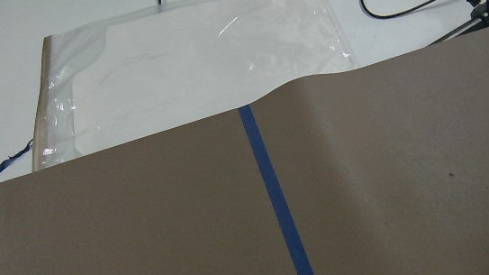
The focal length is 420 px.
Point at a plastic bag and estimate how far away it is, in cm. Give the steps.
Position in the image: (145, 72)
Opposite edges: (39, 104), (329, 13)
Size in pixels = sqrt((329 - 39)^2 + (104 - 13)^2) = 304 px
Real size: about 37.5 cm
Distance from the camera = focal length * real size / size in pixels = 420 * 37.5 / 304 = 51.8 cm
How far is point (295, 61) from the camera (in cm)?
50.6
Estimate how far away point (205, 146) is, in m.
0.327
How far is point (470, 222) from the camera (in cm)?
28.0
